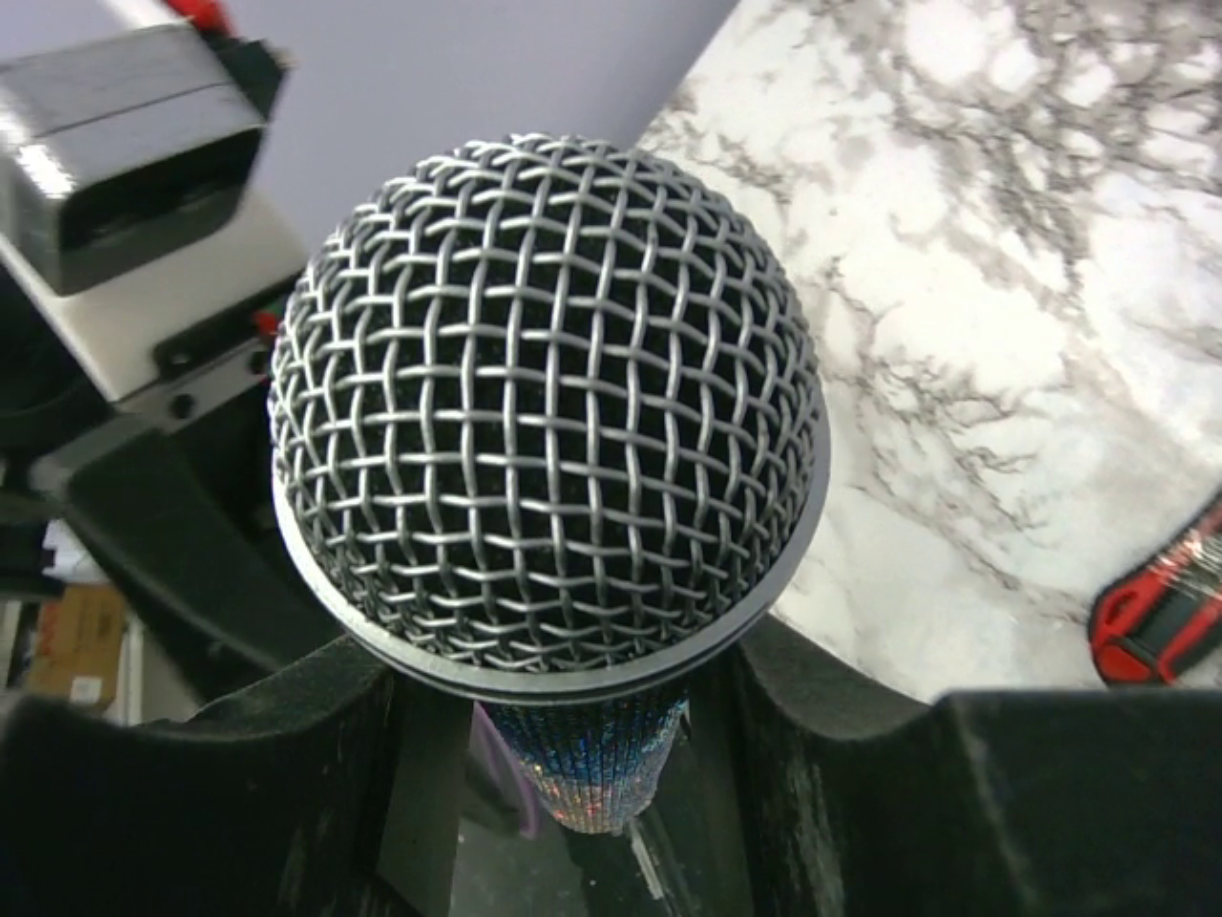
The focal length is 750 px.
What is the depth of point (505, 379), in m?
0.069
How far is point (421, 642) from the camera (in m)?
0.077
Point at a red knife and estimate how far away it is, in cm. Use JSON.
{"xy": [1161, 616], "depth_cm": 28.3}
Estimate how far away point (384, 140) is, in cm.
58.5
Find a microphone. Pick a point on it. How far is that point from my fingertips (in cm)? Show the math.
Where the fingertips would meet: at (585, 562), depth ~ 14.9 cm
Microphone: at (550, 402), depth ~ 6.9 cm
Ahead = object depth - fingertip depth = 6.9 - 14.9 = -8.0 cm
Right of the fingertips ~ 0.0 cm
Down from the fingertips ~ -2.5 cm
Straight-line distance = sqrt(ahead**2 + right**2 + down**2) = sqrt((-8.0)**2 + 0.0**2 + (-2.5)**2) = 8.4 cm
